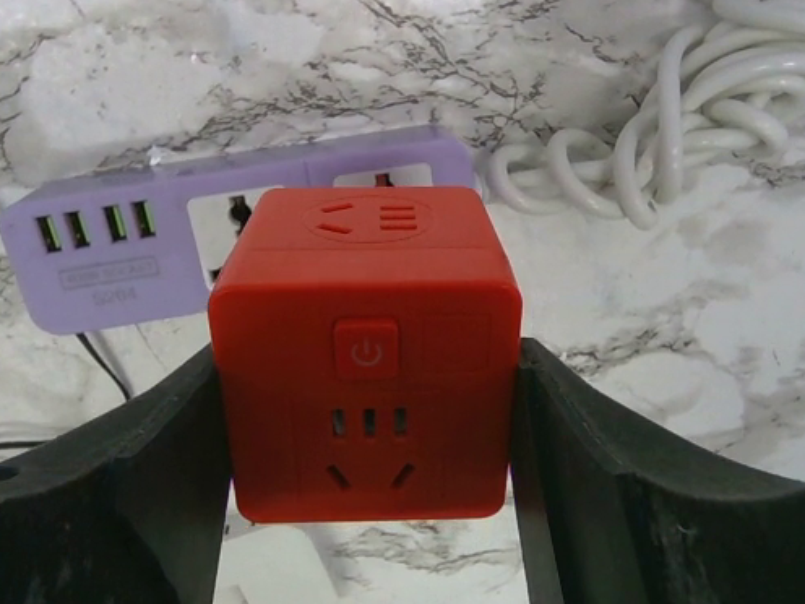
1. Exchanging the purple power strip seen at (103, 254) with the red plastic cube socket seen at (365, 306), does the purple power strip seen at (103, 254) travel toward the image's right or left side?
[A] right
[B] left
A
2. Dragging the purple power strip seen at (103, 254) to the left in the image: away from the centre or toward the centre?
[A] toward the centre
[B] away from the centre
B
